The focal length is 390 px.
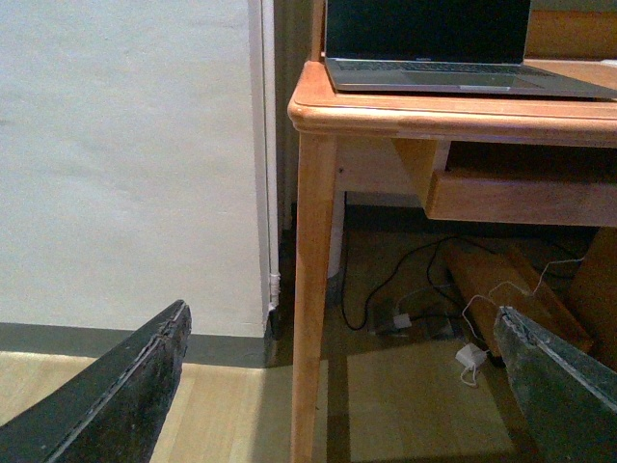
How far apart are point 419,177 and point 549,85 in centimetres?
17.6

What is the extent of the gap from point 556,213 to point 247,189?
0.513 metres

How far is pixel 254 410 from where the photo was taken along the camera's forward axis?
0.880 metres

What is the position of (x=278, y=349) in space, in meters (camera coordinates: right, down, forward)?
(-0.080, 0.300, 1.025)

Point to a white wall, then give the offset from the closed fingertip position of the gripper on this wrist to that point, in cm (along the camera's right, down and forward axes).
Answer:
(126, 155), offset (-33.9, -16.9, 59.6)

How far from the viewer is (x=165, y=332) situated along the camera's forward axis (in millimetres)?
85

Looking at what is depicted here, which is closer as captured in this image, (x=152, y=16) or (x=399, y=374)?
(x=152, y=16)

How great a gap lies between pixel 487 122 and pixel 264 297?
65.9 cm

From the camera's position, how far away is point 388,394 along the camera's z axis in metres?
0.925

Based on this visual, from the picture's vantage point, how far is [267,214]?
2.642 feet

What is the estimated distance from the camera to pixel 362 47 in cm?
58.0

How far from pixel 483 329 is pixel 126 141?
985 millimetres

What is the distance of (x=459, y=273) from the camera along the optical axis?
4.112ft

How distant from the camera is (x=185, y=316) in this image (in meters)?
0.097

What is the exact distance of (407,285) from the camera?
127.9 centimetres

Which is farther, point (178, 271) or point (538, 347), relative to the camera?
point (178, 271)

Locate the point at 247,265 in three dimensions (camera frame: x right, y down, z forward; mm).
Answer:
(-130, 61, 825)

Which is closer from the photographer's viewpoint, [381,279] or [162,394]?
[162,394]
